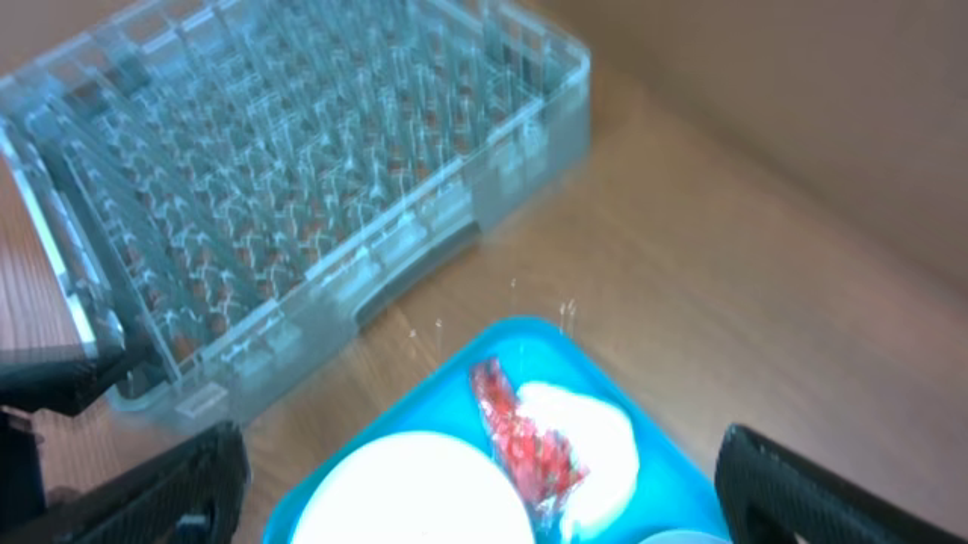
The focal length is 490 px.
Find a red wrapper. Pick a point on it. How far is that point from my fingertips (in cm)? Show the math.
Where the fingertips would meet: at (478, 450), depth ~ 9.5 cm
Red wrapper: at (533, 448), depth ~ 37.7 cm
Forward = object depth - fingertip depth = 37.7 - 9.5 = 28.2 cm
Right of the fingertips ~ 4.1 cm
Down from the fingertips ~ 10.2 cm
Straight-line distance = sqrt(forward**2 + right**2 + down**2) = sqrt(28.2**2 + 4.1**2 + 10.2**2) = 30.3 cm
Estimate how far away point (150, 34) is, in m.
0.637
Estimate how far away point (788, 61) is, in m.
0.414
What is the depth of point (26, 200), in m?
0.469
